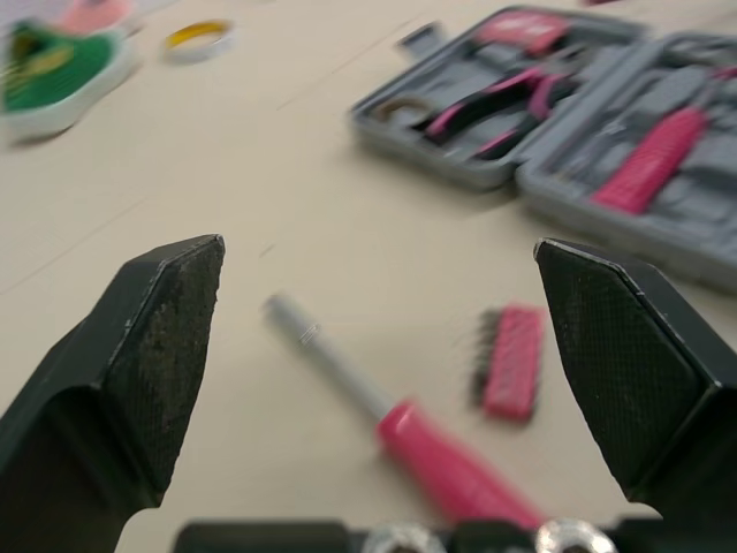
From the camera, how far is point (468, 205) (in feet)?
0.77

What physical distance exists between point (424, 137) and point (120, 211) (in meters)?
0.20

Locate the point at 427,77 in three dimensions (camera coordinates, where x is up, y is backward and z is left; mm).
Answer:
(147, -335, -43)

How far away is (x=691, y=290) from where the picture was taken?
17.5 centimetres

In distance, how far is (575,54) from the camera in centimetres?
31.1

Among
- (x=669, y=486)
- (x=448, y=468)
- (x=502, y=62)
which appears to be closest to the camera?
(x=669, y=486)

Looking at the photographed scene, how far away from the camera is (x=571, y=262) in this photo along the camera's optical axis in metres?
0.09

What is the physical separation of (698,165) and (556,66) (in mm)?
134

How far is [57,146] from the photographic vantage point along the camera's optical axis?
0.40m

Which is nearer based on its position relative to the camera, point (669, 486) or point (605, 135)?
point (669, 486)

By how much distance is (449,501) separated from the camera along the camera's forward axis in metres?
0.13

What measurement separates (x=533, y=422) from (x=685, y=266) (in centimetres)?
9.0

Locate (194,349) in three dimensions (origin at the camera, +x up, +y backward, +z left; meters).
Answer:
(-0.013, -0.080, 0.031)

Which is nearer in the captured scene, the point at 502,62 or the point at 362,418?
the point at 362,418

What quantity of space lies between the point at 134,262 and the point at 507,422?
5.01 inches

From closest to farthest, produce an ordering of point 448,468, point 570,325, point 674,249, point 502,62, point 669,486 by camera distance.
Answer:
point 669,486
point 570,325
point 448,468
point 674,249
point 502,62

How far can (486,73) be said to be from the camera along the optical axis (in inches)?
12.84

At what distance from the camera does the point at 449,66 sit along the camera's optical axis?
34.3cm

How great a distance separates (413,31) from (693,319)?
0.44 m

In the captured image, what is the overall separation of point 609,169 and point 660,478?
197 mm

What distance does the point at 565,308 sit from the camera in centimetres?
8.8

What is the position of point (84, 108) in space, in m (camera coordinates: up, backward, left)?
(0.160, -0.431, 0.274)

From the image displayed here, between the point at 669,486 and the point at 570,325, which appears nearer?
the point at 669,486
